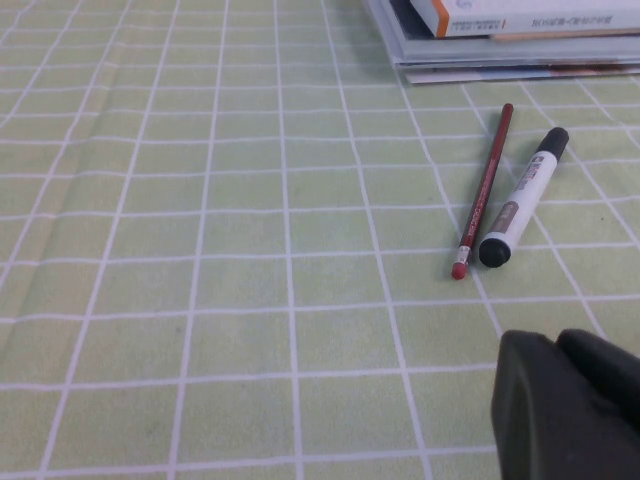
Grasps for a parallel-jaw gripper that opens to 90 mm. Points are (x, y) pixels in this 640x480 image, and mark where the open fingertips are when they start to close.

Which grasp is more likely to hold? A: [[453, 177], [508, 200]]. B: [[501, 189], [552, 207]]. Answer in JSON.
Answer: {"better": "B", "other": "finger_hits_object"}

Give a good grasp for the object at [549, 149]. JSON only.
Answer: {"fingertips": [[496, 186], [560, 205]]}

